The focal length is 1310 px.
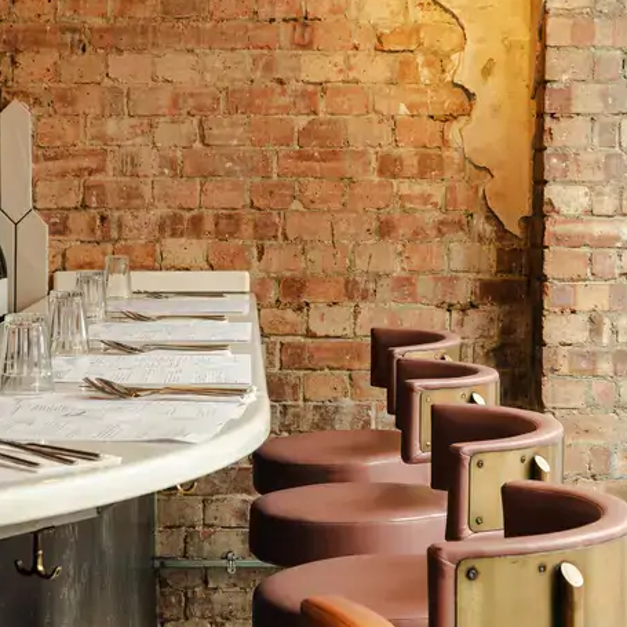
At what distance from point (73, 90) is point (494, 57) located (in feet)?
3.93

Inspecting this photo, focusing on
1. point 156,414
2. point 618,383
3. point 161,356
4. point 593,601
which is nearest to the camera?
point 593,601

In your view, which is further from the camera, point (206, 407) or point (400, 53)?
point (400, 53)

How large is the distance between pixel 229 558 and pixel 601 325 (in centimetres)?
122

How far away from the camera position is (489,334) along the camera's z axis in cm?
378

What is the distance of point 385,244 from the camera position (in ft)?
12.3

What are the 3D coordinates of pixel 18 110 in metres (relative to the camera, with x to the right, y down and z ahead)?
(-0.84, -0.58, 3.70)

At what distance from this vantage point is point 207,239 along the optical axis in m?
3.74

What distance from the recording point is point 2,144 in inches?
146

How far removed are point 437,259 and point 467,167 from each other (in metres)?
0.28

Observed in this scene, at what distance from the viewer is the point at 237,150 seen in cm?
373

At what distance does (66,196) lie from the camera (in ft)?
12.2

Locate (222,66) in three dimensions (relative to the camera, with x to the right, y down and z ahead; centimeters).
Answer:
(-26, -70, 371)

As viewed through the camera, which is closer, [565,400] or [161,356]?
[161,356]

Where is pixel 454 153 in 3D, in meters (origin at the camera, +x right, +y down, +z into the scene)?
(0.40, -0.46, 3.76)

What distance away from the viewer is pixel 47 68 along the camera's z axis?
369cm

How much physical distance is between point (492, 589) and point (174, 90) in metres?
2.61

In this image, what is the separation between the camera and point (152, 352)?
2386mm

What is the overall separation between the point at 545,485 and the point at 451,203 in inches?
86.7

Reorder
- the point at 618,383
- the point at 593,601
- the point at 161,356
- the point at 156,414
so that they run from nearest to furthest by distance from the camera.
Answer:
the point at 593,601, the point at 156,414, the point at 161,356, the point at 618,383

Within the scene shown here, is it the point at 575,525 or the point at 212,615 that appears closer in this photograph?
the point at 575,525

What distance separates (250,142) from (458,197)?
61 cm

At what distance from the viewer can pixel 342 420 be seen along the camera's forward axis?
3.76 m
